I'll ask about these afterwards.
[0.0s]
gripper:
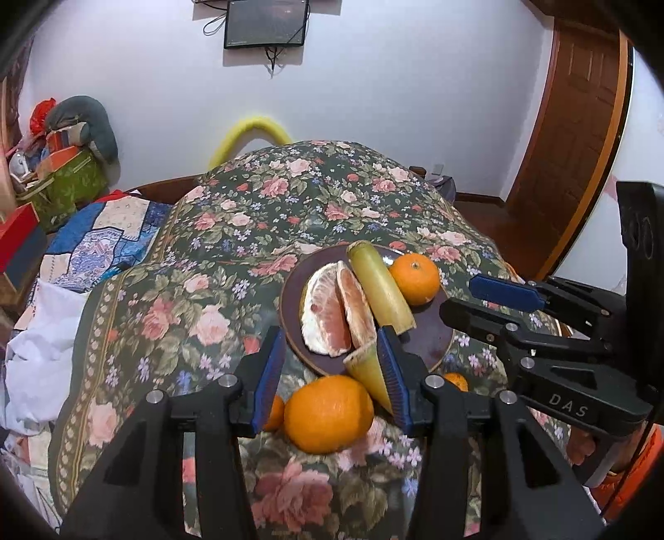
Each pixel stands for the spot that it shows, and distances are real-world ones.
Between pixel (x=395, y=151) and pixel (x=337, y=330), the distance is 1.56 meters.
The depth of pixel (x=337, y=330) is 0.25 meters.
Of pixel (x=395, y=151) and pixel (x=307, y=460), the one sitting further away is pixel (x=395, y=151).
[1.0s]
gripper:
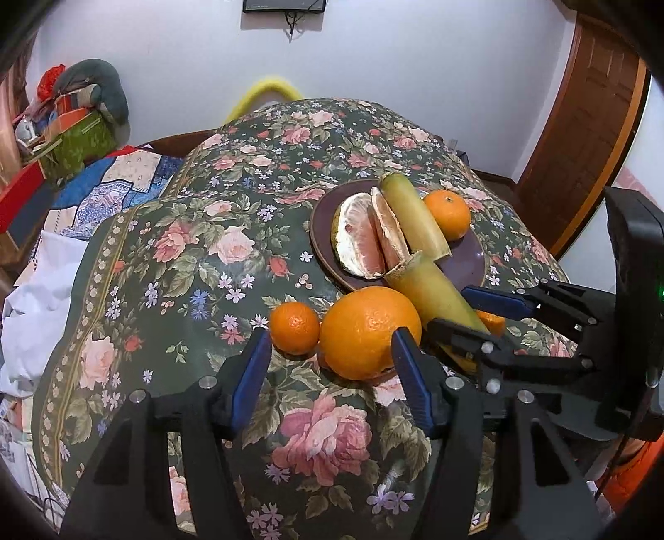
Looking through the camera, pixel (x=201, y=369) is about 0.14 meters away.
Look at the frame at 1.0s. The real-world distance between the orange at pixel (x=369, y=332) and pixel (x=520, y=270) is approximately 0.27 meters.
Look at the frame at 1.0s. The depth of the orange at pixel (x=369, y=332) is 0.14 meters.
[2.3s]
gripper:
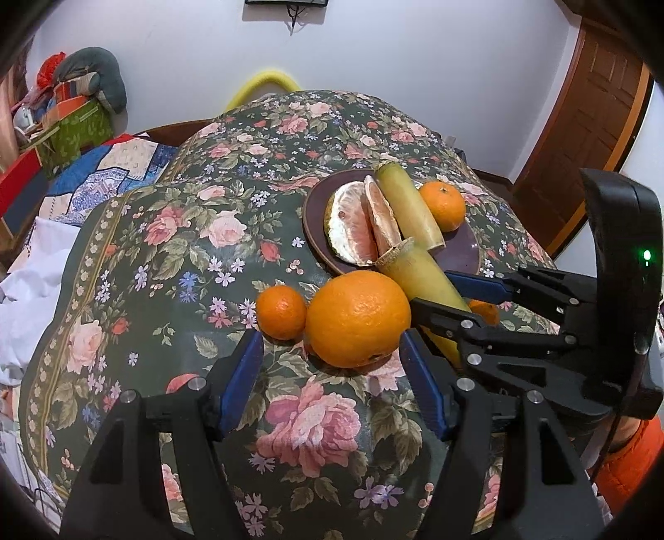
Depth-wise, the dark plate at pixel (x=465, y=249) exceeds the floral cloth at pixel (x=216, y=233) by 0.05 meters.
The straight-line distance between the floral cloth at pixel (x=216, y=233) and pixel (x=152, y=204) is 0.12 meters.
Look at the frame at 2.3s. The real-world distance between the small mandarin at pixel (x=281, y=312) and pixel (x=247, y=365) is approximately 0.06 meters.
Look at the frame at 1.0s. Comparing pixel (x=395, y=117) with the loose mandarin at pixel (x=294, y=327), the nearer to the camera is the loose mandarin at pixel (x=294, y=327).
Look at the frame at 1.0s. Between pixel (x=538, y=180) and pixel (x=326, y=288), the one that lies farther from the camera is pixel (x=538, y=180).
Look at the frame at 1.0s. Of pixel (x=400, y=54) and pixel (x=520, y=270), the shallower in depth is pixel (x=520, y=270).
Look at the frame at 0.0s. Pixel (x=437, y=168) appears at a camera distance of 1.67 meters.
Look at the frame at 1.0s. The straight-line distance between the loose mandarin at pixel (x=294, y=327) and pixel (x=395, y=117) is 0.65 meters.
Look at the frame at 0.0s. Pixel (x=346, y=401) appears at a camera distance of 0.15 meters.
